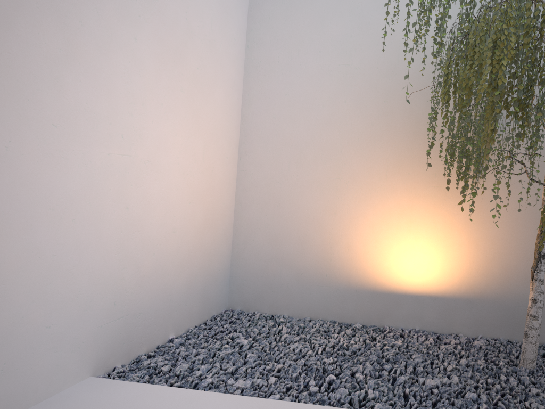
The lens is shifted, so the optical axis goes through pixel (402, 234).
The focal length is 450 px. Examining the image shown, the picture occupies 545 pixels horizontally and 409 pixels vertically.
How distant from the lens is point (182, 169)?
287 centimetres

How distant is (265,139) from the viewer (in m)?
3.58

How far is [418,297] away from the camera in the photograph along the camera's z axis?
3.58 m

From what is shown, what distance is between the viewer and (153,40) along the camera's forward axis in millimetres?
2451

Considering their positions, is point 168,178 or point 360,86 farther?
point 360,86

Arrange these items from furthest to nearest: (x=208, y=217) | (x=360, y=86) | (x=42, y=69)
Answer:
(x=360, y=86), (x=208, y=217), (x=42, y=69)

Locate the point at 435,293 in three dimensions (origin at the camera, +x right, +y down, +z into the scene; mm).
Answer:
(305, 469, 3563)

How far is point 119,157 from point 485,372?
2434 millimetres

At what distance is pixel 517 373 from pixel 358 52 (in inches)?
103

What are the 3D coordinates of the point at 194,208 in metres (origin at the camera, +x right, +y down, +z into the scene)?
(-1.40, -0.18, 3.06)

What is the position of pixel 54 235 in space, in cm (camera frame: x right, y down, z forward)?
(-150, 0, 196)

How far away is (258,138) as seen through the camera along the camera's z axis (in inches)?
141

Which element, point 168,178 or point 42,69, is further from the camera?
point 168,178

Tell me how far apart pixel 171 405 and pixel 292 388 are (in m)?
0.58

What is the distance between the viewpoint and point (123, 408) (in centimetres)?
199

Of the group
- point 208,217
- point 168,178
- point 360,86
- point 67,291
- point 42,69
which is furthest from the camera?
point 360,86

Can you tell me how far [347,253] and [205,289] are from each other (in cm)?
109

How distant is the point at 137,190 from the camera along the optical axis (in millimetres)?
2460

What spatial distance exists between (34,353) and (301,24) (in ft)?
9.07

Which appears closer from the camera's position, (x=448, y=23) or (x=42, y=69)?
(x=42, y=69)

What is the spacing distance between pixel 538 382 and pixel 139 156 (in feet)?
8.78

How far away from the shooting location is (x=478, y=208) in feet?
11.4

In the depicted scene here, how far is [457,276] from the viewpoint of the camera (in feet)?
11.6
